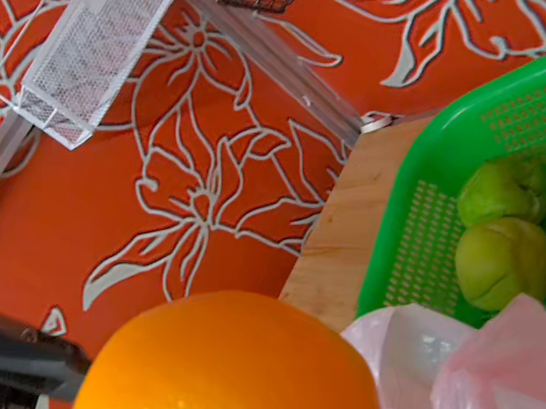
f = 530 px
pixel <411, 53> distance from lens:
699 millimeters.
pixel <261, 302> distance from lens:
89 millimeters.
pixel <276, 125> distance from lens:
840 millimeters.
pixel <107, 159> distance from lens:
709 millimeters.
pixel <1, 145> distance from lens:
632 millimeters.
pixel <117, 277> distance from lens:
706 millimeters.
